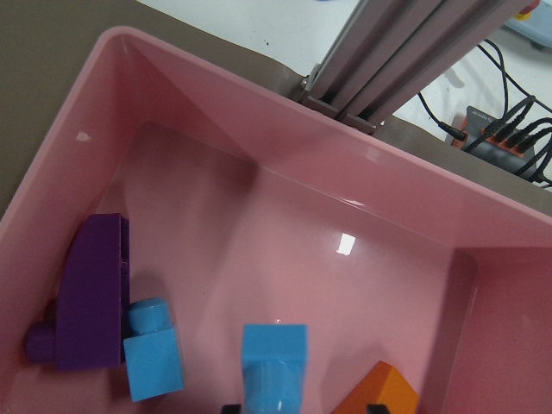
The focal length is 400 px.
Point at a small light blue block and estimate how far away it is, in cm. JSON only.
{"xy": [274, 355], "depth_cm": 16.1}
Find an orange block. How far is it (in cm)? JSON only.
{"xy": [384, 385], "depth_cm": 27.9}
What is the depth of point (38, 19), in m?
0.301
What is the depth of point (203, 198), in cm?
30.3
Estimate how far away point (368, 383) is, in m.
0.295
